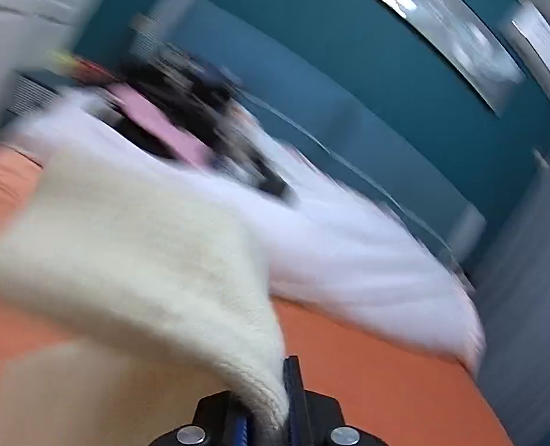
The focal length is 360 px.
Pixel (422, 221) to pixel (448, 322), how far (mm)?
Around 727 millimeters

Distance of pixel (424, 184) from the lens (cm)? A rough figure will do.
Around 177 centimeters

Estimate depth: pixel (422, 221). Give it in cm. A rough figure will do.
Around 180 centimeters

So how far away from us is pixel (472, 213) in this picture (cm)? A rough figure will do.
Around 188 centimeters

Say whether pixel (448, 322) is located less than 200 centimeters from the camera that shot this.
Yes

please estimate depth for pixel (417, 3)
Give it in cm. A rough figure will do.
Around 156 centimeters

